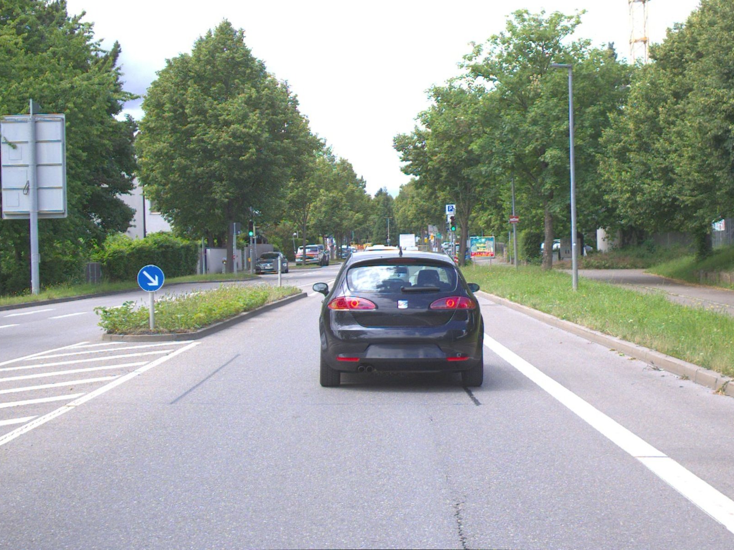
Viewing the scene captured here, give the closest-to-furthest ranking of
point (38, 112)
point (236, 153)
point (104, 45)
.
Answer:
point (38, 112) < point (104, 45) < point (236, 153)

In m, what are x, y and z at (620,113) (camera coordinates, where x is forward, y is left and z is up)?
(60.48, -9.77, 6.18)

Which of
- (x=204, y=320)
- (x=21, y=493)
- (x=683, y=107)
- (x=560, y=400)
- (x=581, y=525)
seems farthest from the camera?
(x=683, y=107)

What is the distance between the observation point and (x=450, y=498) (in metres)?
9.27

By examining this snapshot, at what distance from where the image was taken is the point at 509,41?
6609cm

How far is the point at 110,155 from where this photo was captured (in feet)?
208

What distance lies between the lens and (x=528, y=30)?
212 feet

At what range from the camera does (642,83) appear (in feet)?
211

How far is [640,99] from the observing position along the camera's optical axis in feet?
213

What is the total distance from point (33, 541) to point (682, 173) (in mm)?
51914

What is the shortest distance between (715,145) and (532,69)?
1568 centimetres

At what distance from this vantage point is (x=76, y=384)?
16.8m

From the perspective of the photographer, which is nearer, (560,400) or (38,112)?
(560,400)

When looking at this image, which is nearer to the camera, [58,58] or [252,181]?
[58,58]

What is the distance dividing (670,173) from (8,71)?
987 inches

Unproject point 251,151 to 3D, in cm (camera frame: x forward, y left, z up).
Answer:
(7772, 573, 606)

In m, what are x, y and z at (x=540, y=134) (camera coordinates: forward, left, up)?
(63.28, -6.99, 5.64)

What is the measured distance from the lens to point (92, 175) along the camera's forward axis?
6247cm

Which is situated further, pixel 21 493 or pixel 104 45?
pixel 104 45

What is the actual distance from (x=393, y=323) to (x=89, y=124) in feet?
144

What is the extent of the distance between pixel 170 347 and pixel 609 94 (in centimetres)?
4451

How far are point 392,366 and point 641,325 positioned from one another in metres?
8.99

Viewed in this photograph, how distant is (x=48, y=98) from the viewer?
187 feet
